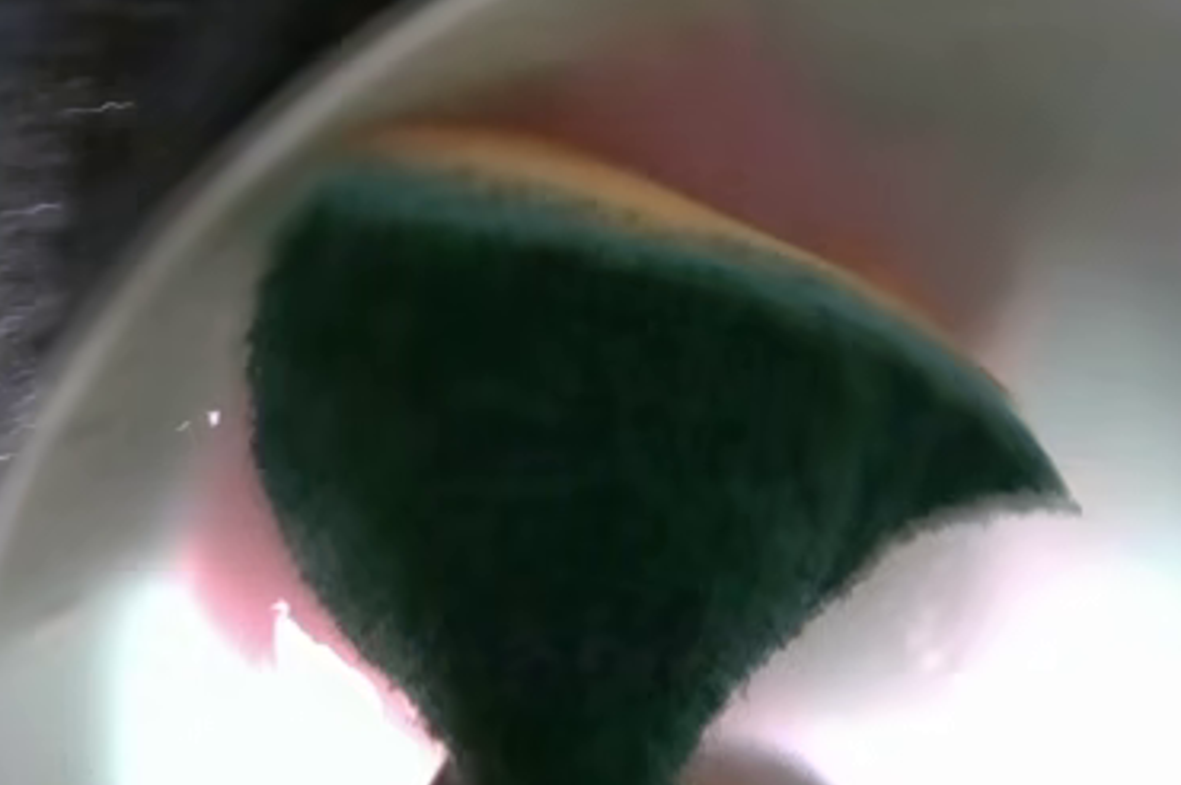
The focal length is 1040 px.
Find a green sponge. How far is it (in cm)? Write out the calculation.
Location: (614, 426)
Endpoints: (315, 182), (753, 665)
Size in pixels = sqrt((753 - 315)**2 + (665 - 182)**2) = 652 px
Real size ~ 4.9 cm
Distance = focal length * real size / size in pixels = 1040 * 4.9 / 652 = 7.8 cm
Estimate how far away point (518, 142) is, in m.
0.080
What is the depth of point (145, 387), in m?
0.085
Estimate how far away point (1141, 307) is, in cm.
8.8
